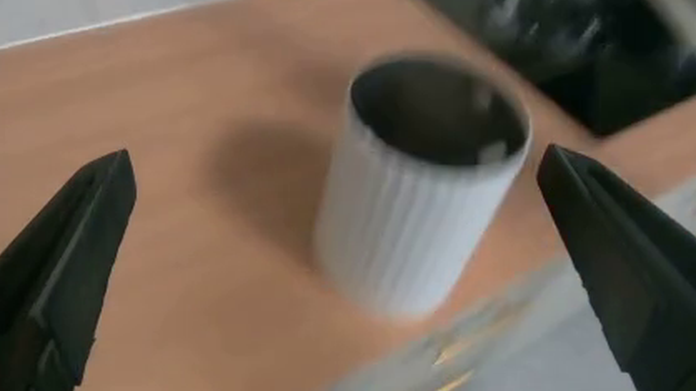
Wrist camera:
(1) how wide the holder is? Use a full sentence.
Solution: In reality, the holder is 13.0 cm wide.
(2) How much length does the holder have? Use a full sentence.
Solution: The longest side of the holder is approximately 22.8 cm.
